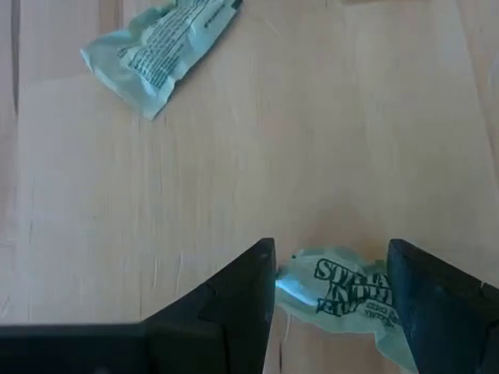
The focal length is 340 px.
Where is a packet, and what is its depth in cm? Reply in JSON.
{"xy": [342, 300], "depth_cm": 10.4}
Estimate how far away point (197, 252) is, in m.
0.117
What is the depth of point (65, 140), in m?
0.126
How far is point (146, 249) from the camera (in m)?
0.118
